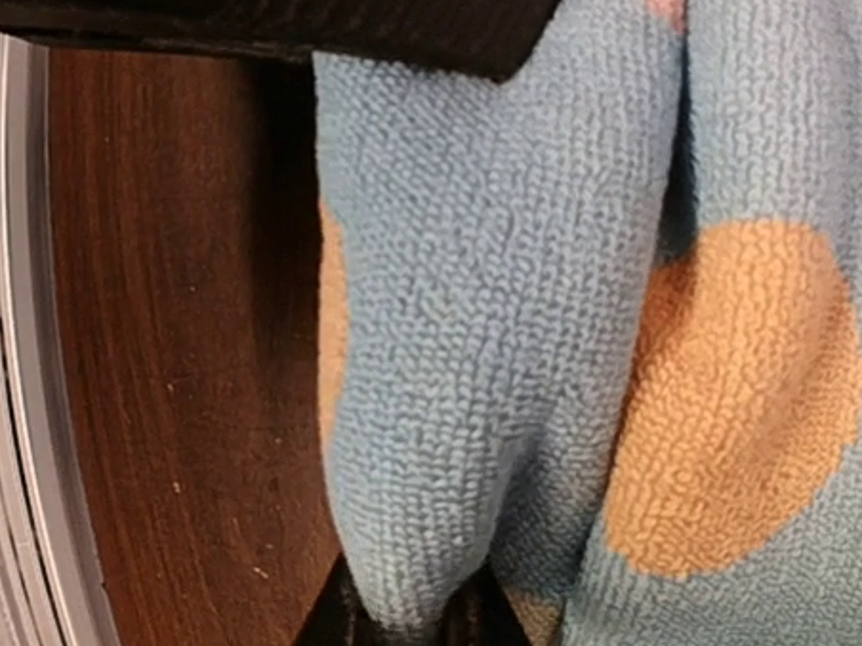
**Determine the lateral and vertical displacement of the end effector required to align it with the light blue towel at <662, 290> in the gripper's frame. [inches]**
right: 1.2, up: 1.9

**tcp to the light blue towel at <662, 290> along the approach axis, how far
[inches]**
0.2

